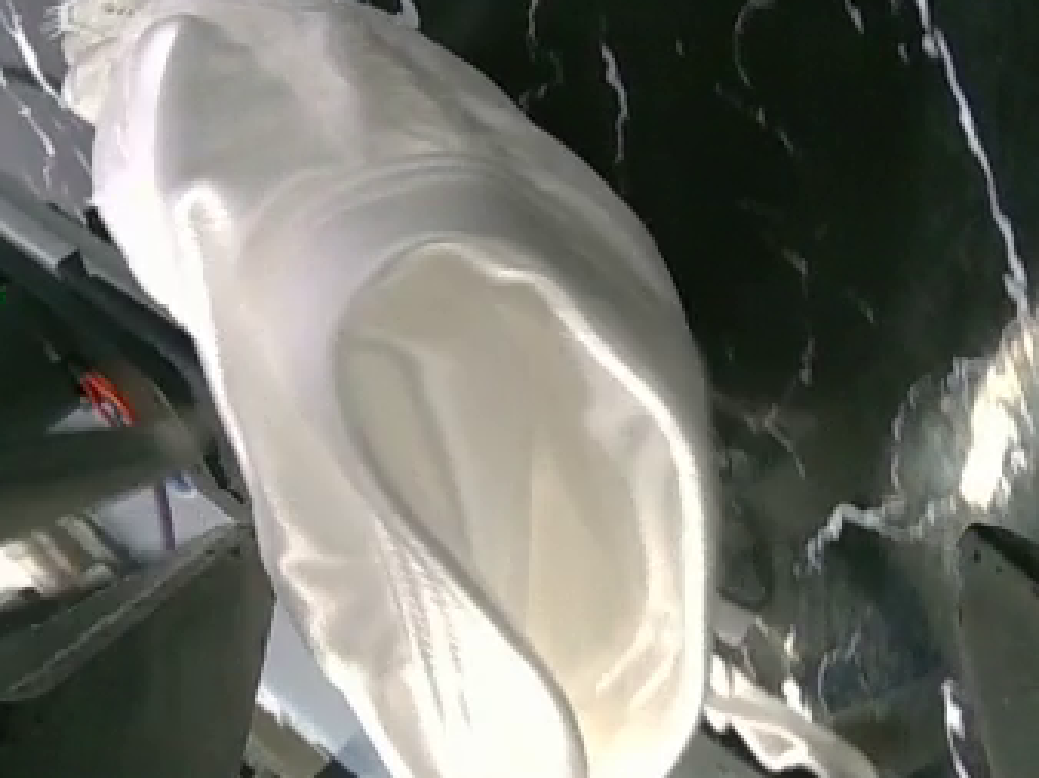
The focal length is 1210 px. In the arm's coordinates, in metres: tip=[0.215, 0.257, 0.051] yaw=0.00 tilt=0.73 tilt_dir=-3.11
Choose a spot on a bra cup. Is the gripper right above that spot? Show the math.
Bra cup: at (490, 441)
Spot straight below the gripper: (669, 486)
Gap right in the picture ≈ -0.020 m
Gap up in the picture ≈ 0.005 m
Picture right, in the arm's axes = (cos(yaw), sin(yaw)) = (cos(0.00), sin(0.00)) = (1.000, 0.000)
Picture up, in the arm's axes = (-sin(yaw), cos(yaw)) = (0.000, 1.000)
Move = gap right × picture right + gap up × picture up = -0.020 × (1.000, 0.000) + 0.005 × (0.000, 1.000) = (-0.020, 0.005) m
New position = tip + move = (0.215, 0.257) + (-0.020, 0.005) = (0.195, 0.262) m
Distance to move = √((-0.020)² + 0.005²) = 0.021 m
Lined up (within 0.02 m)? 0.021 ≥ 0.02, so no
